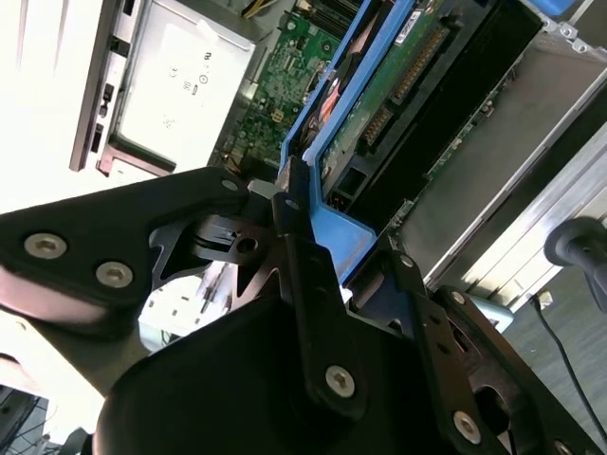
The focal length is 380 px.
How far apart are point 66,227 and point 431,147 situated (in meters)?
0.109

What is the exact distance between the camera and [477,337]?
4.15 inches

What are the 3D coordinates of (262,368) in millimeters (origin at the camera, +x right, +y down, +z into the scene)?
(-7, 26, 68)

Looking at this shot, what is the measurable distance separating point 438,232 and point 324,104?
0.243 meters

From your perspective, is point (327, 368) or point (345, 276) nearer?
point (327, 368)

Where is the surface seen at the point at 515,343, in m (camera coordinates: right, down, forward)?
(1.047, 0.582, 1.829)

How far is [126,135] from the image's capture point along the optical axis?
0.307 metres

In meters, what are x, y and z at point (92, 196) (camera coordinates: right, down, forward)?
(-0.045, -0.006, 0.080)

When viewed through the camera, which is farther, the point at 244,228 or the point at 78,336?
the point at 244,228

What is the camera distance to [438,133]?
4.93 inches

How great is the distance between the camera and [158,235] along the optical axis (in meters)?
0.087

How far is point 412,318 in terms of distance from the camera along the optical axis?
96 millimetres

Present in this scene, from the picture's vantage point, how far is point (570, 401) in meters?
2.030

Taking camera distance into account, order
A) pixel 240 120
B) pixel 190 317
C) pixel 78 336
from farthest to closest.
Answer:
pixel 190 317 > pixel 240 120 > pixel 78 336

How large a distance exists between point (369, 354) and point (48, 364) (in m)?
0.061

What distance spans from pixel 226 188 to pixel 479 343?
0.083 m

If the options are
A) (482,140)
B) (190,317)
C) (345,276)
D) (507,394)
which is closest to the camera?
(507,394)

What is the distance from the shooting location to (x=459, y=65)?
11.6cm

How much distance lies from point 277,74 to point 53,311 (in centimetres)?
39.6

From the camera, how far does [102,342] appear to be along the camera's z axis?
6.7cm

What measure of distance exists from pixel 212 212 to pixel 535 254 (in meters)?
0.584

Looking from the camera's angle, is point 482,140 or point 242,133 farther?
point 242,133

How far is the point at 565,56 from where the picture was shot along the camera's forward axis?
1.108ft
